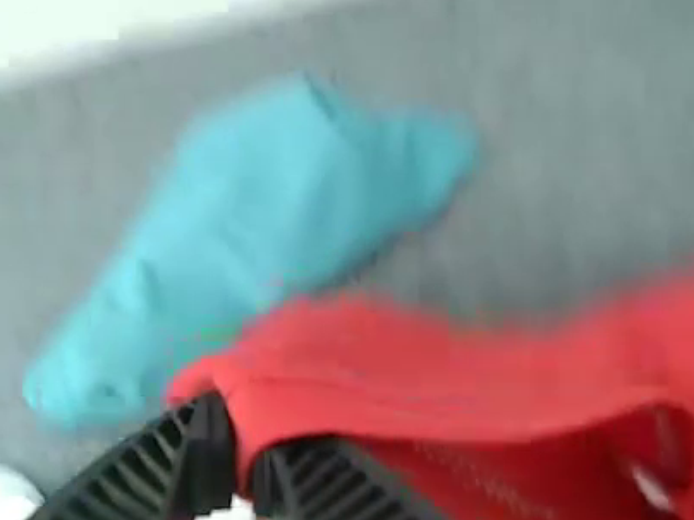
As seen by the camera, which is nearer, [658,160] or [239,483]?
[239,483]

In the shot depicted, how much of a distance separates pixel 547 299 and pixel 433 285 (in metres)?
0.056

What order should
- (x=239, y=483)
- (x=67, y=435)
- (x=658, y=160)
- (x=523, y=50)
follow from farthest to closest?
(x=523, y=50), (x=658, y=160), (x=67, y=435), (x=239, y=483)

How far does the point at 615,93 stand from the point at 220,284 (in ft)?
0.819

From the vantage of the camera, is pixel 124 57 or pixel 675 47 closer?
pixel 675 47

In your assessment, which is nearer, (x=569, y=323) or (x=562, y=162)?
(x=569, y=323)

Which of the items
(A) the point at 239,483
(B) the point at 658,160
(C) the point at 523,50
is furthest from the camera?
(C) the point at 523,50

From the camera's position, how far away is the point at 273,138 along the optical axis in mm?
387

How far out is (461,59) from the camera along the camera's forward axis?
47.7cm

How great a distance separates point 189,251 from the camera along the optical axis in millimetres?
364

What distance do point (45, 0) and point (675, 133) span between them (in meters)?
0.380

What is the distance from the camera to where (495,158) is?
0.440 metres

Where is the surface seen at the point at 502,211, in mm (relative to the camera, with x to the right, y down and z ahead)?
(83, -25, 424)

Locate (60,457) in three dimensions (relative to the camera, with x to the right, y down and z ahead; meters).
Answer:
(-0.145, 0.101, 0.381)

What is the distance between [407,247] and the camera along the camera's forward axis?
1.376 ft

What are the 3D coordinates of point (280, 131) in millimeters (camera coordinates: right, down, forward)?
(-33, -64, 387)

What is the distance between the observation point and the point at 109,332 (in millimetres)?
353

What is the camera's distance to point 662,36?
0.467 meters

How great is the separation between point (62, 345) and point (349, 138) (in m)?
0.173

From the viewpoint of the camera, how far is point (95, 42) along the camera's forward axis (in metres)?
0.516

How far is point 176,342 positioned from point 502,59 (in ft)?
0.845

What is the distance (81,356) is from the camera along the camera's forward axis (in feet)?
1.149

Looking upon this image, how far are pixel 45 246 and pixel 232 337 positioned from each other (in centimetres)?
14.7
